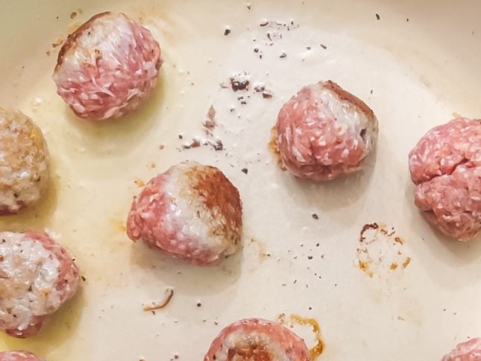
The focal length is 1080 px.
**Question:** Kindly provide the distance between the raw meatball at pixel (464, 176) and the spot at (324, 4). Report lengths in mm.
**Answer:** 104 mm.

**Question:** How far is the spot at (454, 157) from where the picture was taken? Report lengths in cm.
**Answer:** 43.8 cm.

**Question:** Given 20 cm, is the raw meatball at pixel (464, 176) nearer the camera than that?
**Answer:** No.

